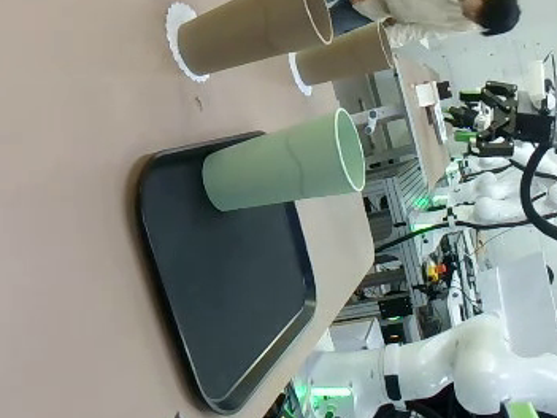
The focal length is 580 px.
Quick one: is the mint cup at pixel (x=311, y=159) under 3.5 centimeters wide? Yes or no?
no
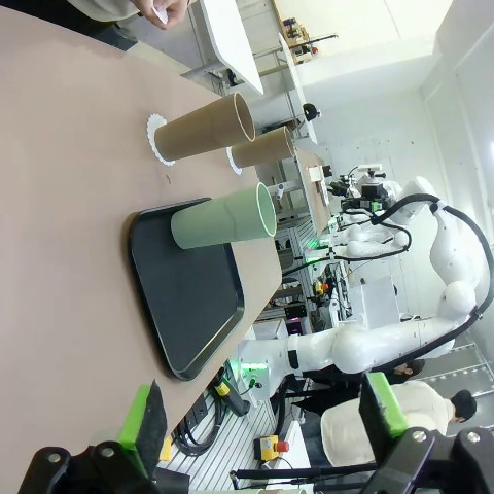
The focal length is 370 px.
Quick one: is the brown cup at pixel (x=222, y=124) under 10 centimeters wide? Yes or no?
yes
